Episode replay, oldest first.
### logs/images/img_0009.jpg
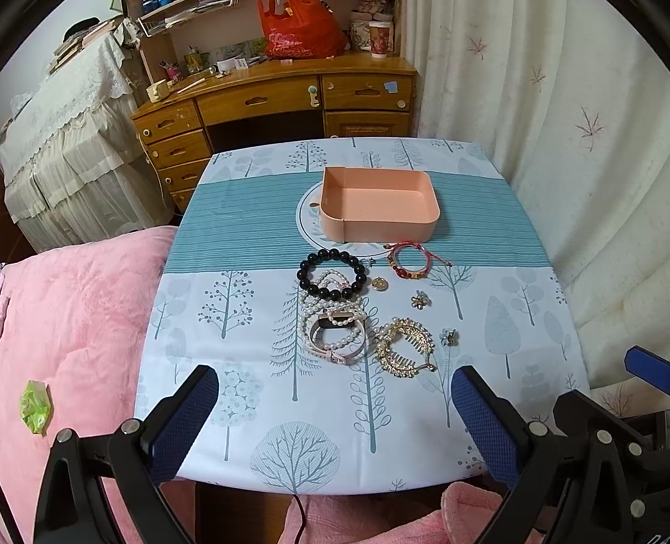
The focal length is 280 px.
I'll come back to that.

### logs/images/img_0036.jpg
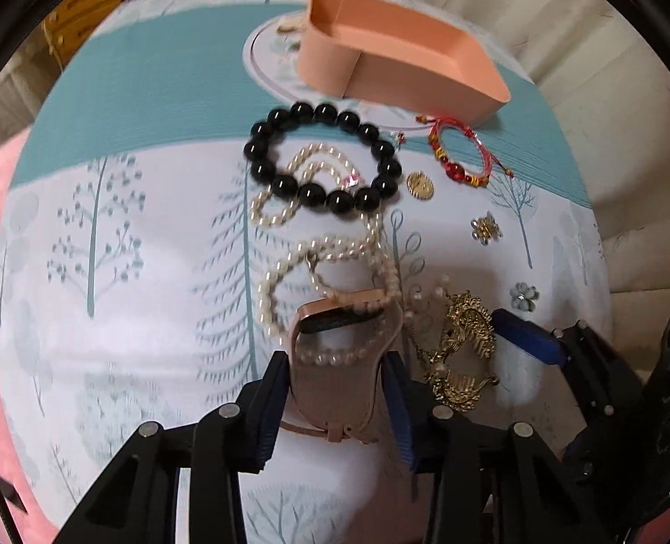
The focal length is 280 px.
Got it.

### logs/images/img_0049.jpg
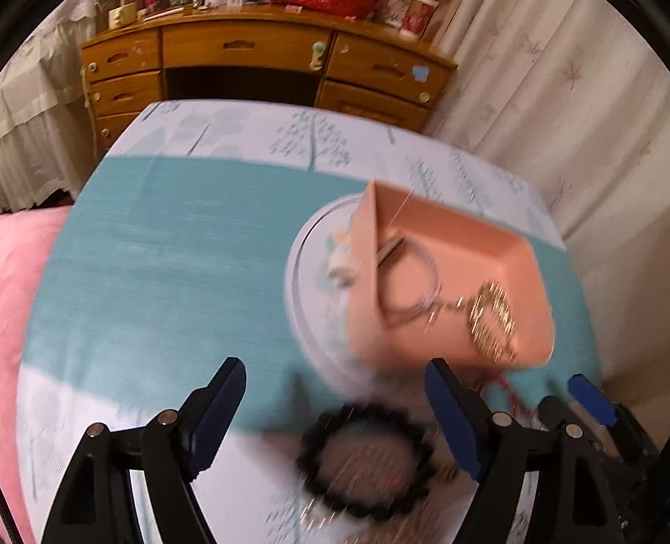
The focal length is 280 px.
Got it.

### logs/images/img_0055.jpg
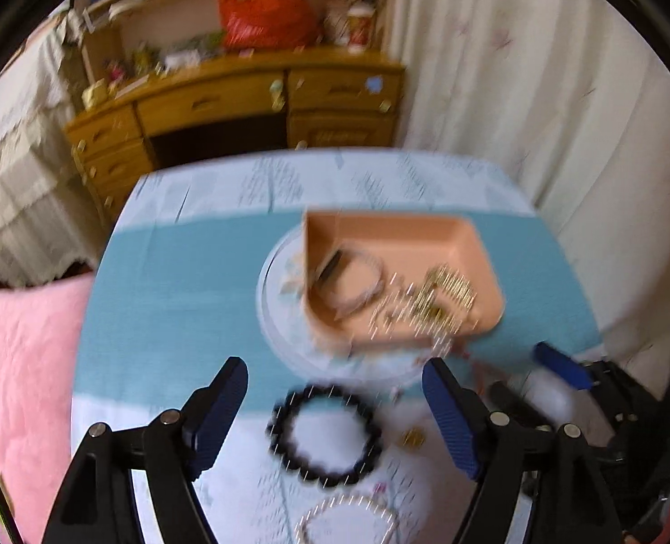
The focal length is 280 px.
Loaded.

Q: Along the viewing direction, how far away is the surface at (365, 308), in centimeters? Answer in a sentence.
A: Looking through the camera, the surface at (365, 308) is about 25.4 centimetres away.
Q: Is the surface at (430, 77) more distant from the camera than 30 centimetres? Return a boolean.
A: true
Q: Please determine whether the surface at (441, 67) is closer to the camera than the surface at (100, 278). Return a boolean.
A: false
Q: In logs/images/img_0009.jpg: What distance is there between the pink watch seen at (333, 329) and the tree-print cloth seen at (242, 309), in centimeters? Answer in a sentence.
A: The real-world distance between the pink watch seen at (333, 329) and the tree-print cloth seen at (242, 309) is approximately 12.6 centimetres.
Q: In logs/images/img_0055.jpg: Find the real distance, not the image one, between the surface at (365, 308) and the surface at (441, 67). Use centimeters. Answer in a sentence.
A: A string stretched from the surface at (365, 308) to the surface at (441, 67) would measure 63.7 centimetres.
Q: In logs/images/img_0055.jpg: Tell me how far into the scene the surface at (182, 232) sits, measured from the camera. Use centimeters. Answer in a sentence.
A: Relative to the camera, the surface at (182, 232) sits at a depth of 30.2 centimetres.
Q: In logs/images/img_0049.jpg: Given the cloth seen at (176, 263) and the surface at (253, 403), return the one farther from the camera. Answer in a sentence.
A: Between the cloth seen at (176, 263) and the surface at (253, 403), the greater distance from the camera belongs to the cloth seen at (176, 263).
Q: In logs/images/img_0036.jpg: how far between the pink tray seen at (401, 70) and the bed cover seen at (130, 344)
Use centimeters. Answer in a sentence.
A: Taking depth into account, the pink tray seen at (401, 70) and the bed cover seen at (130, 344) are 23.6 centimetres apart.
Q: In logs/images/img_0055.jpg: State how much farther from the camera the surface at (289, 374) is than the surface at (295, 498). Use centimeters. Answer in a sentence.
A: From the viewpoint, the surface at (289, 374) is farther than the surface at (295, 498) by approximately 6.0 centimetres.
